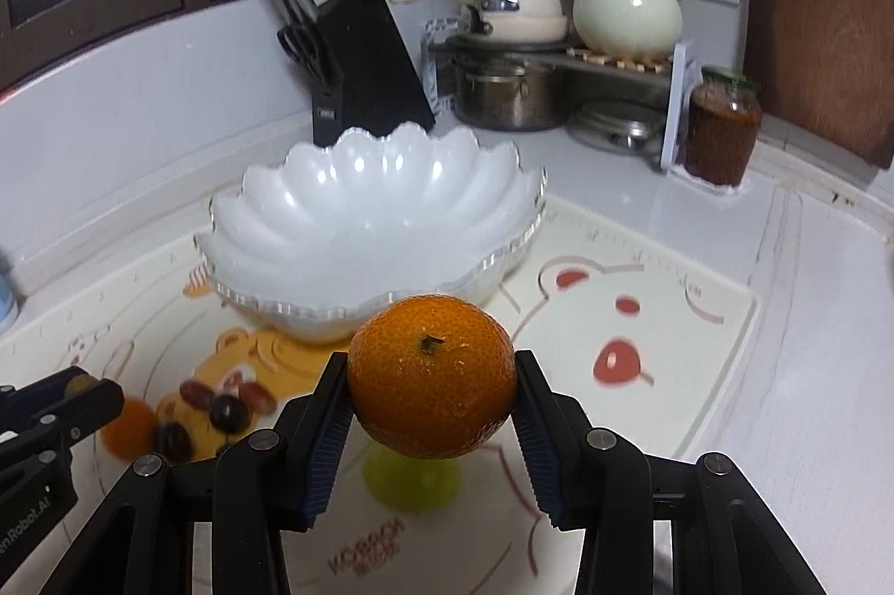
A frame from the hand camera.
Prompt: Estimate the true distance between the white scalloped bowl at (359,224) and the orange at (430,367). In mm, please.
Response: 319 millimetres.

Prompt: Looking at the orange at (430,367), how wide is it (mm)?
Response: 42 millimetres.

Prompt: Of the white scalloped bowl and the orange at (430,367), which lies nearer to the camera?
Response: The orange.

